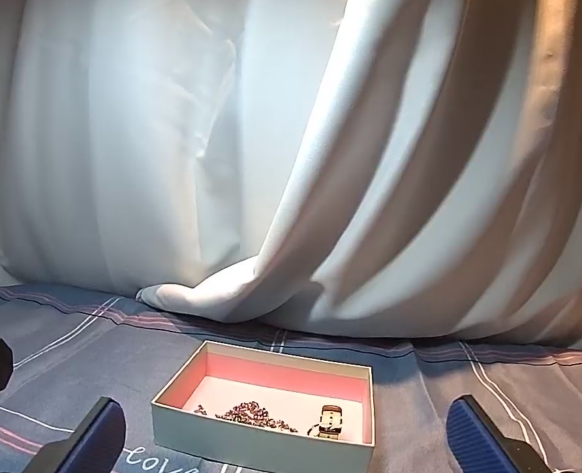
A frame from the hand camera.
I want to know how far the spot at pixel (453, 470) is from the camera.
~311 millimeters
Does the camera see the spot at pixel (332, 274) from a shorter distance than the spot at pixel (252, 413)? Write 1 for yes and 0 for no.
0
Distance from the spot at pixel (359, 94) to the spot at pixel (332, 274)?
~229 millimeters
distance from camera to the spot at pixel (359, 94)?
~412 millimeters
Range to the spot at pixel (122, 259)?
~658 millimeters
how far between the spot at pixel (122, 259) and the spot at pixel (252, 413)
~388 millimeters
